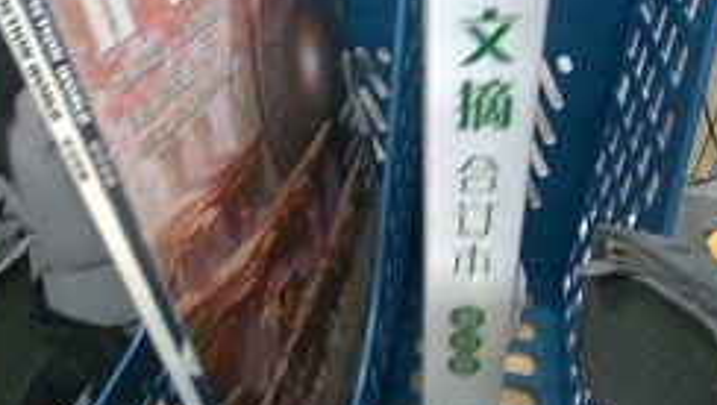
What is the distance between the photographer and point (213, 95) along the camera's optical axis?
0.585 feet

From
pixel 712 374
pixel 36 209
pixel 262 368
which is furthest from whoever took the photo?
pixel 36 209

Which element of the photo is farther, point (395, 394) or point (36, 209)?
point (395, 394)

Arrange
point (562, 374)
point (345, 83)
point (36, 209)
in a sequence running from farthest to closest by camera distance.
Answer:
1. point (562, 374)
2. point (345, 83)
3. point (36, 209)

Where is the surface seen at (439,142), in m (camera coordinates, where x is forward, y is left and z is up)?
(0.113, -0.013, 0.010)

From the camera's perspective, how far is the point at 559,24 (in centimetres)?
29.7

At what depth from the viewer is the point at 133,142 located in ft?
0.474

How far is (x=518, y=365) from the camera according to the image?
1.088 feet

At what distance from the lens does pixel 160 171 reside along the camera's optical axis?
0.154 metres

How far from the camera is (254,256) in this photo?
200 millimetres

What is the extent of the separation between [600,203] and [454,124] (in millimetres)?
203

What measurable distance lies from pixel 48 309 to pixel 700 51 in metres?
0.238

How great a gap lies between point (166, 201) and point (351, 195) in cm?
14.0

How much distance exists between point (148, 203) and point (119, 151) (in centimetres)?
1.6

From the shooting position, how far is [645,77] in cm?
24.8

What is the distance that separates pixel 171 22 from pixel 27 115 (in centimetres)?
10.6

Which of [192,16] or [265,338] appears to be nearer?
[192,16]

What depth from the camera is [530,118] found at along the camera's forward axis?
0.358 ft

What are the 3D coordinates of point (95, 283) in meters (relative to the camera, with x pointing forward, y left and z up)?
(0.264, 0.115, -0.035)

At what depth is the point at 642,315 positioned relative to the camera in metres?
0.087

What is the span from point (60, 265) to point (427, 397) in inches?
6.56

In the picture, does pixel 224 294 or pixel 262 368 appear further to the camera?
pixel 262 368

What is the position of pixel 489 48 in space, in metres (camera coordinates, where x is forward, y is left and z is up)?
(0.103, -0.019, 0.024)
